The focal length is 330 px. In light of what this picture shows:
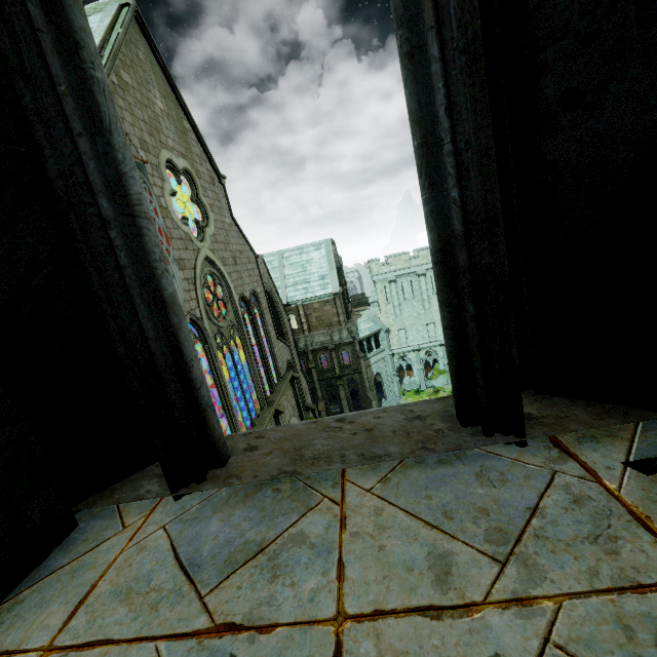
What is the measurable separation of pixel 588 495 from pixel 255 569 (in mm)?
1509

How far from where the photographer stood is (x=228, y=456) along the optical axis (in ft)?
7.55

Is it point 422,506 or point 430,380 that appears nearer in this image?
point 422,506

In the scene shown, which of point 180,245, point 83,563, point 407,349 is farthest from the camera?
point 407,349

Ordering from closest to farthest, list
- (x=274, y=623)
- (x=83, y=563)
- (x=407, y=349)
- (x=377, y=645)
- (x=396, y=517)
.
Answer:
1. (x=377, y=645)
2. (x=274, y=623)
3. (x=396, y=517)
4. (x=83, y=563)
5. (x=407, y=349)

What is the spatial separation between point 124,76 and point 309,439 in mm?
16448

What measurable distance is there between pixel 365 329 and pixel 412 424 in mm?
35746

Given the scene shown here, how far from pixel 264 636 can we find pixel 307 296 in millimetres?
35658

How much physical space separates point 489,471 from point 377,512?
0.63 m

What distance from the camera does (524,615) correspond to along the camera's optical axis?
3.51ft

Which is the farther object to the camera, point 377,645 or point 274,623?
point 274,623

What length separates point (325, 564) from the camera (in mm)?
1410

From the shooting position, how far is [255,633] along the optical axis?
1.20 meters

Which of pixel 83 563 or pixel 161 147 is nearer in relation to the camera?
pixel 83 563

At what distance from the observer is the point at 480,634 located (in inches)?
41.1

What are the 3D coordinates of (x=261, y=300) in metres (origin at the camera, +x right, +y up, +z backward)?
(-4.85, 2.04, -23.70)

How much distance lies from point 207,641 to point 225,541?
18.1 inches

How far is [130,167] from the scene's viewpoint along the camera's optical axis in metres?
1.88

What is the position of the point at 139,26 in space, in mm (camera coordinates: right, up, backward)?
(-8270, 13201, -14344)

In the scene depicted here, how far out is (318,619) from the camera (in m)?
1.20

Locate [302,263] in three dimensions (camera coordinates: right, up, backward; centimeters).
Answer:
(-306, 762, -3838)

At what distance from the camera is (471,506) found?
5.00 ft

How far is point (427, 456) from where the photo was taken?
1.94 meters
